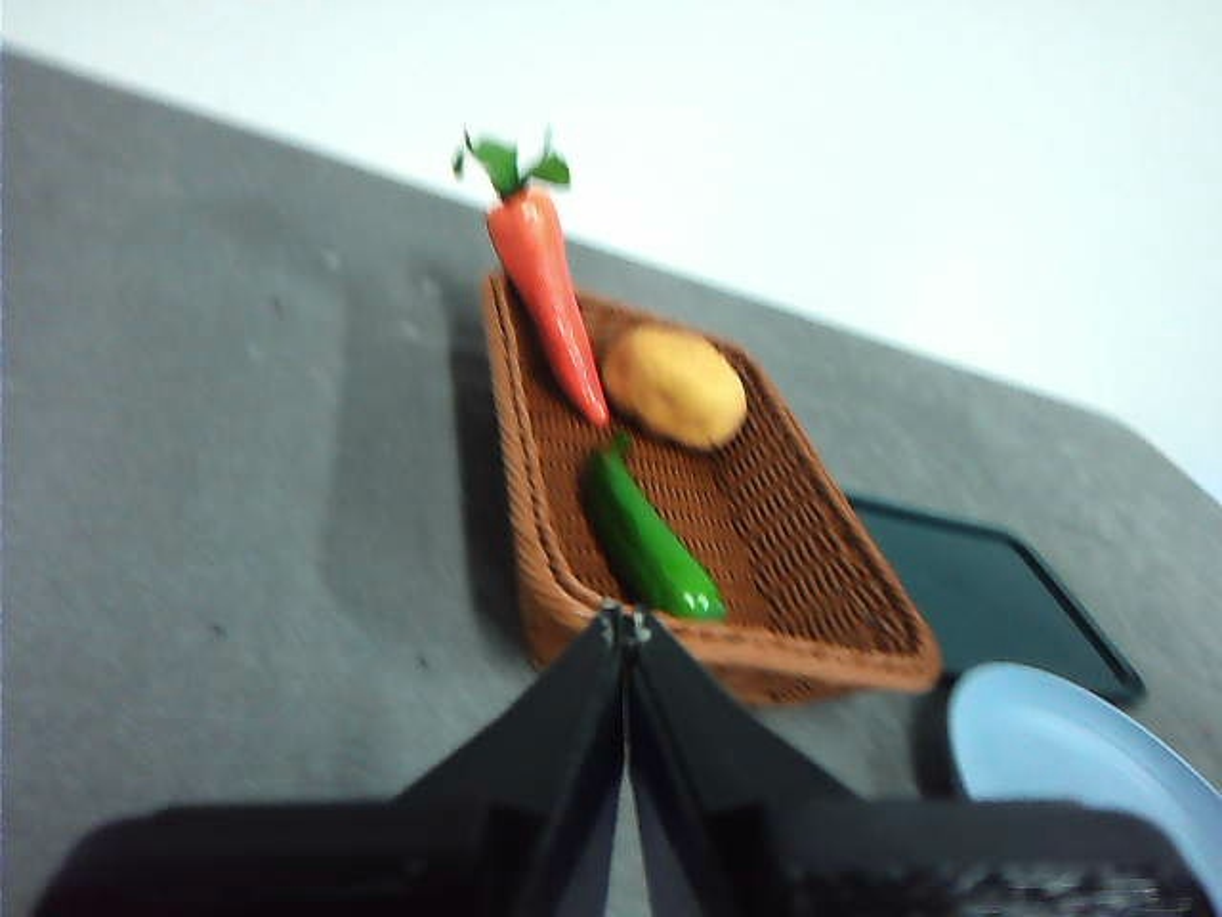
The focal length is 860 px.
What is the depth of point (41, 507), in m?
0.315
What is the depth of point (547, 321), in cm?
49.5
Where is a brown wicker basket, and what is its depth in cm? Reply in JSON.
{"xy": [839, 616], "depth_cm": 41.5}
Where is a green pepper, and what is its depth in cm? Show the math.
Position in the image: (646, 541)
Edges: (609, 563), (670, 526)
Size in pixels = sqrt((670 - 609)^2 + (563 - 526)^2) = 71 px
Actual size ≈ 3.5 cm
Distance from the camera = focal length * actual size / size in pixels = 860 * 3.5 / 71 = 42.4 cm
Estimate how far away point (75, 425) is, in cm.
35.3
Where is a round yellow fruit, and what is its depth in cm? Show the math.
Position in the image: (673, 383)
Edges: (612, 336), (737, 430)
Size in pixels = sqrt((737 - 612)^2 + (430 - 336)^2) = 156 px
Actual size ≈ 9.5 cm
Distance from the camera = focal length * actual size / size in pixels = 860 * 9.5 / 156 = 52.4 cm
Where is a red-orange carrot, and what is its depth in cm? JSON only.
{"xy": [543, 297], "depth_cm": 49.1}
